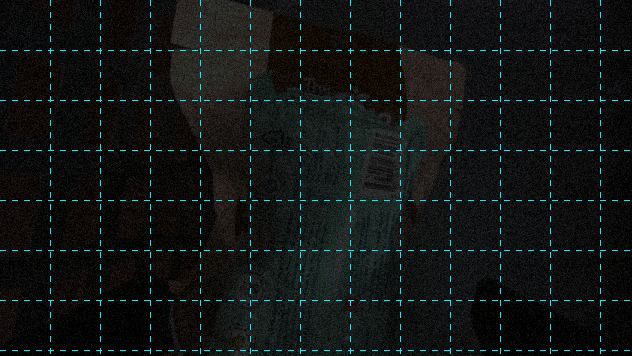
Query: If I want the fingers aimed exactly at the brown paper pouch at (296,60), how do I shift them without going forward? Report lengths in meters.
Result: left 0.009 m, up 0.056 m
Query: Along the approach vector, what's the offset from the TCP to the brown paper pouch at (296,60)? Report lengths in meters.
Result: approximately 0.085 m
